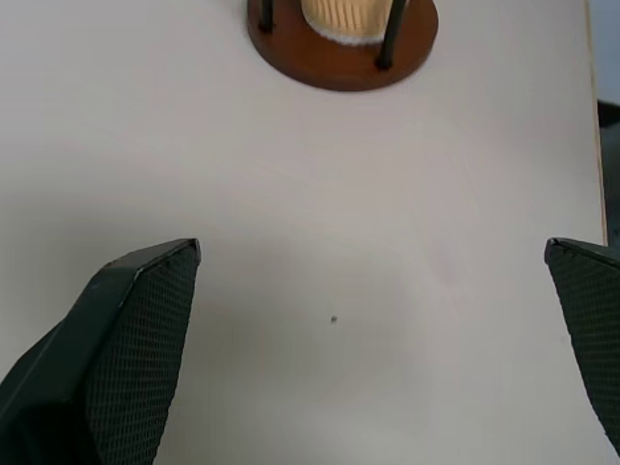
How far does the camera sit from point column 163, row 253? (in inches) Approx. 3.4in
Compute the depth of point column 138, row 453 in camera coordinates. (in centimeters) Approx. 7.3cm
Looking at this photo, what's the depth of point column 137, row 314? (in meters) Approx. 0.073m
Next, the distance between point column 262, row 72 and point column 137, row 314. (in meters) Approx. 0.214m
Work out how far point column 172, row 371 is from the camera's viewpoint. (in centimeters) Approx. 8.8cm
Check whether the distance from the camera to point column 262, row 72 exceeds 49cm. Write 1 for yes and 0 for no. 0
